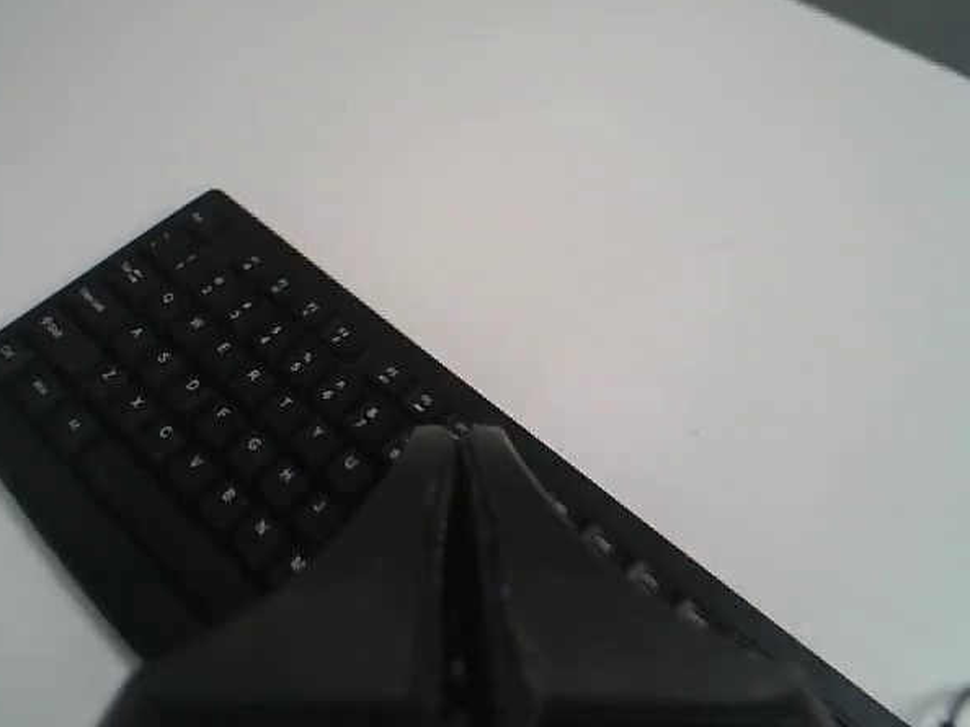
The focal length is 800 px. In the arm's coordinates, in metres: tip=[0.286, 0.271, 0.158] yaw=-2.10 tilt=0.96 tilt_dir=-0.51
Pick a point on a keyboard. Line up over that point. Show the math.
Keyboard: pixel (172, 402)
Going straight down, the gripper lands at: (446, 713)
Gap right in the image ≈ -0.107 m
Gap up in the image ≈ 0.104 m
Image right, in the arm's axes = (cos(yaw), sin(yaw)) = (cos(-2.10), sin(-2.10)) = (-0.505, -0.863)
Image up, in the arm's axes = (-sin(yaw), cos(yaw)) = (0.863, -0.505)
Move = gap right × image right + gap up × image up = -0.107 × (-0.505, -0.863) + 0.104 × (0.863, -0.505) = (0.144, 0.040) m
Goal = tip + move = (0.286, 0.271) + (0.144, 0.040) = (0.430, 0.311) m
Distance to move = √(0.144² + 0.040²) = 0.149 m
Lined up already (within 0.02 m)? 0.149 ≥ 0.02, so no
